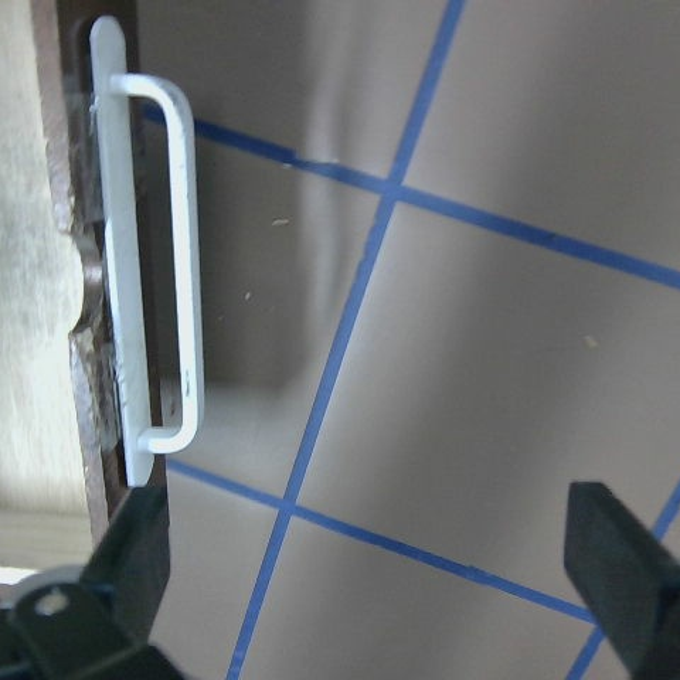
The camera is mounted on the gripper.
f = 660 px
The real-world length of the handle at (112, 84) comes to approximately 166 mm.
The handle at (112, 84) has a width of 38 mm.
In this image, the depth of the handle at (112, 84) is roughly 260 mm.
